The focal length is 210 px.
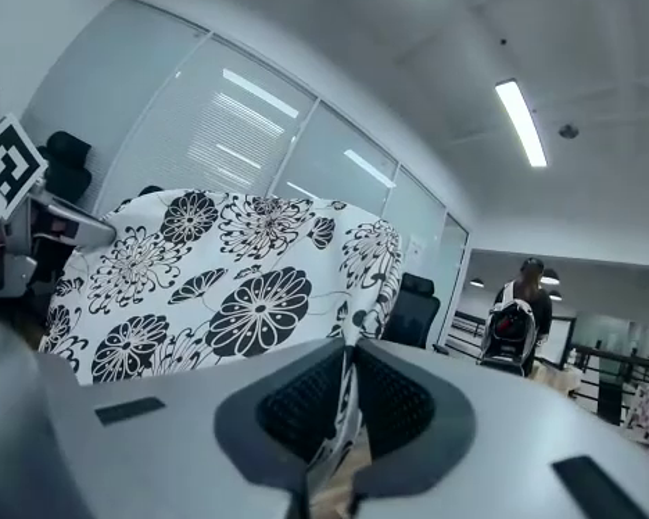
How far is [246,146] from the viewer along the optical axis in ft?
4.515

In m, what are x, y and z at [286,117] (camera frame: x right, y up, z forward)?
(-0.339, 1.126, 1.456)

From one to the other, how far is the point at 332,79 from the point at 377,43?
35.16 inches

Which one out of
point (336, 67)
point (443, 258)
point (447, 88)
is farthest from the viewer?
point (443, 258)

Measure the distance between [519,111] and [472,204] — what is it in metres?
2.045

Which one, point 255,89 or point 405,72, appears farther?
point 405,72

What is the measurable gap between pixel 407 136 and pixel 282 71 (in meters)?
1.523

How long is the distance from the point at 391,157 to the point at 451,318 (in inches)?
104.65

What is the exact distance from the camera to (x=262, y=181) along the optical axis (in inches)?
58.24

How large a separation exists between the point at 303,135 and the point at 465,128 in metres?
2.454

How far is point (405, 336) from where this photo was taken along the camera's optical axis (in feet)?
5.653

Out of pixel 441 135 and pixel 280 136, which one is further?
pixel 441 135

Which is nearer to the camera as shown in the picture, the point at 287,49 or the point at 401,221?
the point at 287,49

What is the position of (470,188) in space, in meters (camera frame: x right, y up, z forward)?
(2.418, 1.163, 2.808)

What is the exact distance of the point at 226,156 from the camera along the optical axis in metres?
1.332

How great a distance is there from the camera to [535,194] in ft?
7.021

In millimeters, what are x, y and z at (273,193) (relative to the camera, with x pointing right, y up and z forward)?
(-393, 493, 1531)

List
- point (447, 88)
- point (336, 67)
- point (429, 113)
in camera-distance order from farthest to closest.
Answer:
1. point (429, 113)
2. point (447, 88)
3. point (336, 67)

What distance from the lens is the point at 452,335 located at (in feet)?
10.469

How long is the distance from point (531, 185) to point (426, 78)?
94.25 inches

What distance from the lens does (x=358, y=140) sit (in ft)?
5.865

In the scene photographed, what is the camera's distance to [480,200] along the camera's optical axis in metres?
2.997

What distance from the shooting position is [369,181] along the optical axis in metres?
1.908
